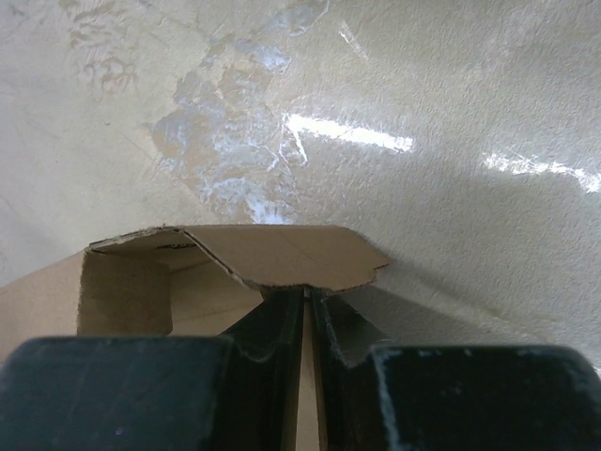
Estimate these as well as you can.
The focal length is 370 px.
**Question:** For this image, determine the depth of the box at (282, 254). I need it in centimetres.
**Answer:** 12.1 cm

**Question:** For this image, determine the depth of pixel (29, 67). I need it in centimetres.
**Answer:** 25.9 cm

**Question:** For this image, determine the depth of pixel (179, 158). I need it in centimetres.
**Answer:** 19.0 cm

**Question:** For this image, determine the depth of pixel (133, 54). I need it in centimetres.
**Answer:** 20.4 cm

**Question:** For this image, determine the depth of pixel (228, 216). I need it in centimetres.
**Answer:** 17.6 cm

**Question:** For this image, determine the depth of pixel (376, 202). I need it in centimetres.
**Answer:** 14.0 cm

